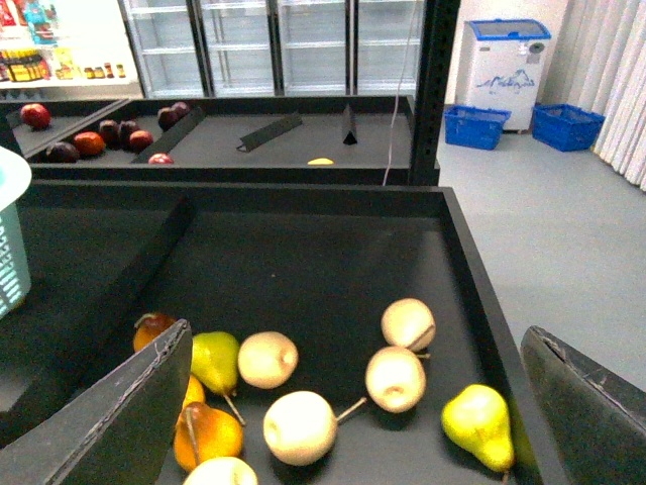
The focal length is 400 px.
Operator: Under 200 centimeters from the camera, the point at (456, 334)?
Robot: yes
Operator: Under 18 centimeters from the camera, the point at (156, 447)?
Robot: yes
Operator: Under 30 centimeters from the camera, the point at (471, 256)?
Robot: no
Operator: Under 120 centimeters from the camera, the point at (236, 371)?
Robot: yes
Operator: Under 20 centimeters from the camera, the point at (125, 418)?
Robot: yes
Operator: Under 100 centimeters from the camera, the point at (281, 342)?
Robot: yes
